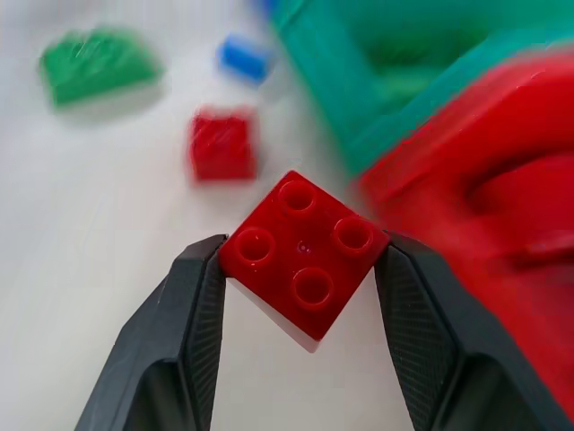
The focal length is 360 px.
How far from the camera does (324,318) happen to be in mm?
82

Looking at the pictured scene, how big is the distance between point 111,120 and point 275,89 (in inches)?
3.76

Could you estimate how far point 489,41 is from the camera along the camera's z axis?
0.374ft

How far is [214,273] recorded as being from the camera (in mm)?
82

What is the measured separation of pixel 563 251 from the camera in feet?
0.398

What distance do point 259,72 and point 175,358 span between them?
0.191m

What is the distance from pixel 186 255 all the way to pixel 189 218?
84mm

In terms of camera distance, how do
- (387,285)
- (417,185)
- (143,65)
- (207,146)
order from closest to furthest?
1. (387,285)
2. (417,185)
3. (207,146)
4. (143,65)

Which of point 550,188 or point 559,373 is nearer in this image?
point 559,373

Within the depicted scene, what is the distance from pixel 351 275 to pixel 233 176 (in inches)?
4.16

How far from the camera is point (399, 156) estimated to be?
127 mm

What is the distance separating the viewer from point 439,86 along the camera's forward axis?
4.84 inches

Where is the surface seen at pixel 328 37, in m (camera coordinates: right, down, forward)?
(0.023, -0.084, 0.170)

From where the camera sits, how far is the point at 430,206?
0.385 feet

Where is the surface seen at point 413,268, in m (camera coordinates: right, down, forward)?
(0.027, 0.012, 0.074)

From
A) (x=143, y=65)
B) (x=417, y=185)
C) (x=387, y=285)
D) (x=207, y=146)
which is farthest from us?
(x=143, y=65)

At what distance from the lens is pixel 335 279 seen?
0.084 m

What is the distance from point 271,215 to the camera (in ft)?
0.295

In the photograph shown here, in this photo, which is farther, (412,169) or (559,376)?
(412,169)

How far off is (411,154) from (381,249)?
52 mm

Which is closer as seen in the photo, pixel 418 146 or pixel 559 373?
pixel 559 373

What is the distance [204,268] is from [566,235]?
0.405 feet

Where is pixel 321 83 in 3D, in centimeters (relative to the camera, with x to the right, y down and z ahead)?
(1.9, -6.2, 17.0)
